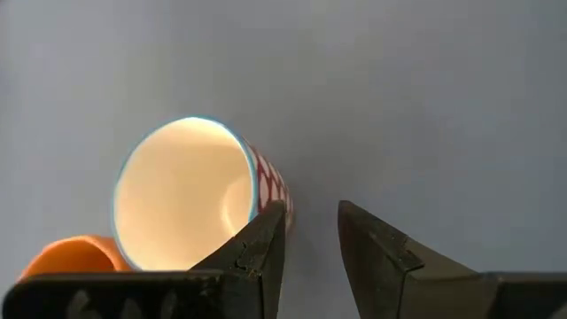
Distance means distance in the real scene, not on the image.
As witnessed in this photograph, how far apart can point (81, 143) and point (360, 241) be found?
358 millimetres

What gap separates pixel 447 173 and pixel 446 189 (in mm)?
12

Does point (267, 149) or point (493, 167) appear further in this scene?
point (267, 149)

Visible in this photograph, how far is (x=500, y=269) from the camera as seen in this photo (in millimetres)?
186

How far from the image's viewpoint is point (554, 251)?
181 mm

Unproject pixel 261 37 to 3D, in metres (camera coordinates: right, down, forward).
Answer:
(-0.024, -0.125, 0.287)

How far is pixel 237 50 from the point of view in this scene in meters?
0.292

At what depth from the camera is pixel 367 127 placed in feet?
0.769

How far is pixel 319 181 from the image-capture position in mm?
235

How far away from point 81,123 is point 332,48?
0.299 meters

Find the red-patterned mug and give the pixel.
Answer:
(191,191)

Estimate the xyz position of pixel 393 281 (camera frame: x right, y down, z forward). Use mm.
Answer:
(24, 26, 63)

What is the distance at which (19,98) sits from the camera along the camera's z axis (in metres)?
0.382

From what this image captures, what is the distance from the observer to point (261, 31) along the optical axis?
0.289 meters

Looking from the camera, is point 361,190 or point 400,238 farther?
point 361,190

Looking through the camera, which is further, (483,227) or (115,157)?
(115,157)

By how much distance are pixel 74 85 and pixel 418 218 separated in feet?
1.358

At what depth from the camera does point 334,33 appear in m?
0.264
